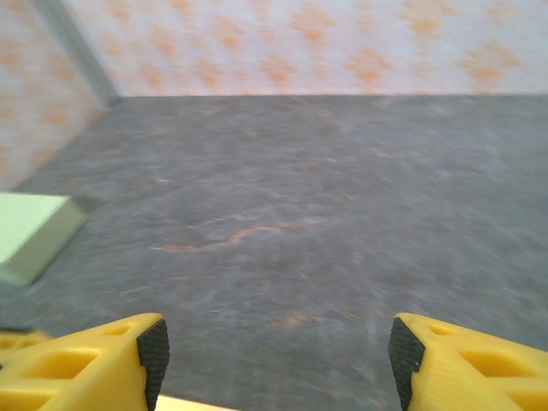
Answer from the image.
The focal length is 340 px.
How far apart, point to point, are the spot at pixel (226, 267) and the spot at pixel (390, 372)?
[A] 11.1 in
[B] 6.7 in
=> B
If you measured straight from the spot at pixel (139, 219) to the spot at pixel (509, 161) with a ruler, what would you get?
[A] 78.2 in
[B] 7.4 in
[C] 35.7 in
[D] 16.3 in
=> D
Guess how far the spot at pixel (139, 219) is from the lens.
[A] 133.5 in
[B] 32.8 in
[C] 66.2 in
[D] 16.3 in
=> D
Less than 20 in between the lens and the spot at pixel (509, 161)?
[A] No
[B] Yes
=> B
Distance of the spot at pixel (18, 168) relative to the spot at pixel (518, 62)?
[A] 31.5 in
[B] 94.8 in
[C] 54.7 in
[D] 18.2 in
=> A
